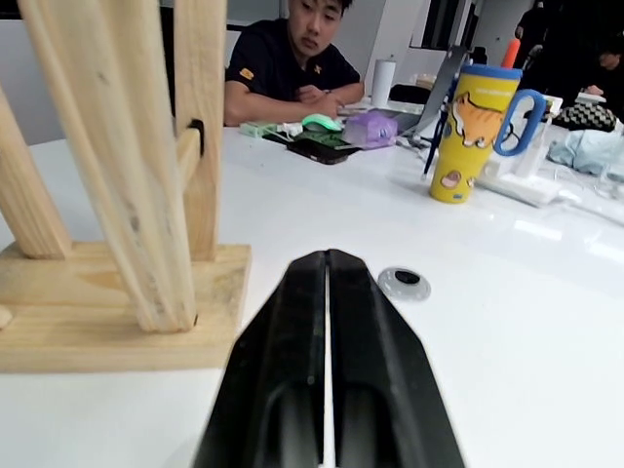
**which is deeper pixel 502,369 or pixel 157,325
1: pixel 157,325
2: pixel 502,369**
2

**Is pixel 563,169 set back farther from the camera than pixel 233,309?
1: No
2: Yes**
2

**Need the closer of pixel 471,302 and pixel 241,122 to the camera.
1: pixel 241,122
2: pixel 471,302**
2

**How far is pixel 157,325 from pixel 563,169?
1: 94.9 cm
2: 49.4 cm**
1

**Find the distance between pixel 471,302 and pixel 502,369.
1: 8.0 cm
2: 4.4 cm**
1

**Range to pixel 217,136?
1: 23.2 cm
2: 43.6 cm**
1

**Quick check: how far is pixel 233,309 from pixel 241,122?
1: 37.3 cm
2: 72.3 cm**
2

